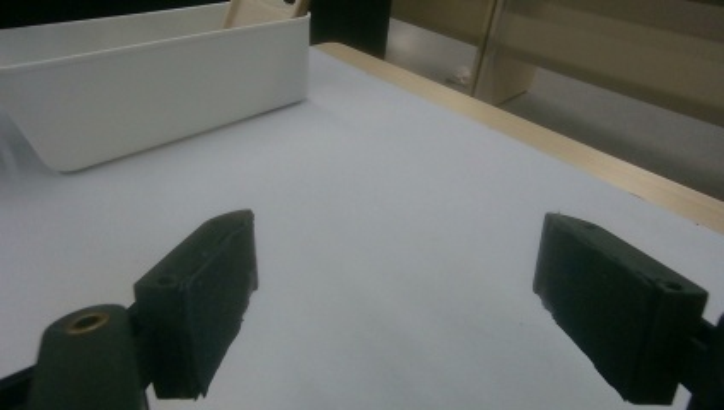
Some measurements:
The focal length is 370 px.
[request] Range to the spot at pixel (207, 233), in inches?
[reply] 3.2in
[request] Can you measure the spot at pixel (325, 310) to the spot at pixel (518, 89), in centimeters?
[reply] 220.7cm
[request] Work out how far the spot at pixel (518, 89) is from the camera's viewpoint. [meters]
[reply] 2.104m
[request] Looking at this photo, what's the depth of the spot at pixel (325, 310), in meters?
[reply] 0.227m
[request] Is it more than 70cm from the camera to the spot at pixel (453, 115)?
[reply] No
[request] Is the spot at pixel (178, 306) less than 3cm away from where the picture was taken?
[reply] No
